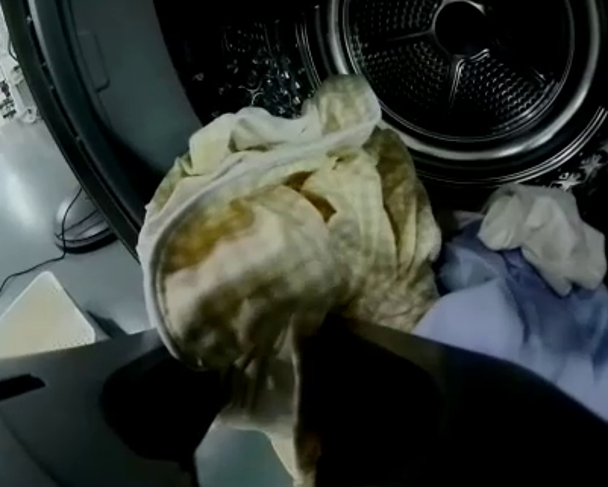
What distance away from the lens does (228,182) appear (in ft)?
0.294

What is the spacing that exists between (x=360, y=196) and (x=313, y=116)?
1.94 inches

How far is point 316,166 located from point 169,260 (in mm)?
76

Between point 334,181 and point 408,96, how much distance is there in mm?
412

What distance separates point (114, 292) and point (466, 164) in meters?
0.842

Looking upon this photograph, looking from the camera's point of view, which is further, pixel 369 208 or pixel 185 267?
pixel 369 208

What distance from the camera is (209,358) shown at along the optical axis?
0.259ft

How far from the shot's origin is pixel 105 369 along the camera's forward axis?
47 millimetres

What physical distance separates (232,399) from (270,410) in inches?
0.68

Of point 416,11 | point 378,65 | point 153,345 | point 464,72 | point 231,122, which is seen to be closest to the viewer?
point 153,345

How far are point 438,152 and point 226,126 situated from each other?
445 millimetres

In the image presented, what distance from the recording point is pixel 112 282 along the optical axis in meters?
0.484

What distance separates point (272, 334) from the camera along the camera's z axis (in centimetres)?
9.0

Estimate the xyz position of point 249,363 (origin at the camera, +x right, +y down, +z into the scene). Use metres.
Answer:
(-0.022, 0.051, 0.091)

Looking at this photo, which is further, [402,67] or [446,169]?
[446,169]

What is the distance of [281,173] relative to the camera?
97 mm

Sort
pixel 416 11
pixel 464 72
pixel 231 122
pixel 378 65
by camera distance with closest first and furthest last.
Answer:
pixel 231 122 < pixel 416 11 < pixel 464 72 < pixel 378 65

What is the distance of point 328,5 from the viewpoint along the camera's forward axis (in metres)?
0.273

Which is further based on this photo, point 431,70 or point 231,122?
point 431,70

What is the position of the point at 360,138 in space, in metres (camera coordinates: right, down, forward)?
(0.029, -0.051, 0.106)

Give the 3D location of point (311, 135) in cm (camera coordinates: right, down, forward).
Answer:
(0.5, -5.4, 10.7)

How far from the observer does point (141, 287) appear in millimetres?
495

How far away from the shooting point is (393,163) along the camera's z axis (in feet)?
0.414
